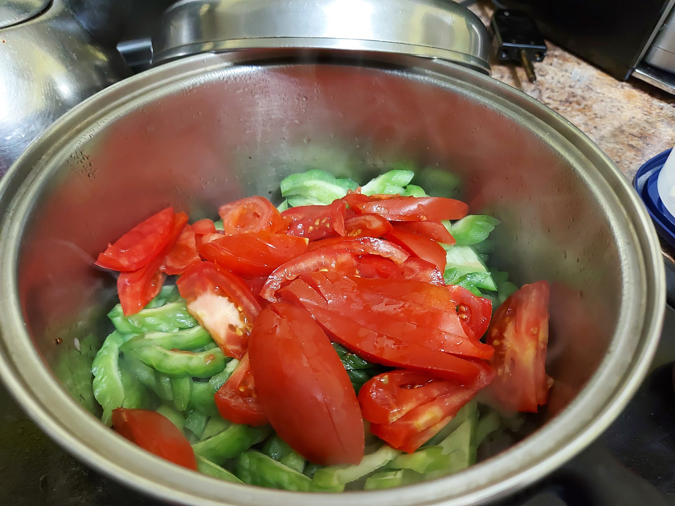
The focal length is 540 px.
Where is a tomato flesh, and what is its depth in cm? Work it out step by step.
Pixel: (305, 386)
Opposite edges: (267, 307), (341, 462)
Apparent span = sqrt((341 - 267)^2 + (462 - 307)^2) = 172 px
Physical span: about 5.2 cm
Depth = focal length * physical span / apparent span = 540 * 5.2 / 172 = 16.3 cm
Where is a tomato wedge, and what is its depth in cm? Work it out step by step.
Pixel: (390, 347)
Opposite edges: (302, 304), (474, 378)
Apparent span = sqrt((474 - 302)^2 + (378 - 304)^2) = 187 px
Physical span: about 6.1 cm
Depth = focal length * physical span / apparent span = 540 * 6.1 / 187 = 17.6 cm
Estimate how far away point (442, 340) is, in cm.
17.8
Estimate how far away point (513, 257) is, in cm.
23.6
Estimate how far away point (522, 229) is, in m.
0.228
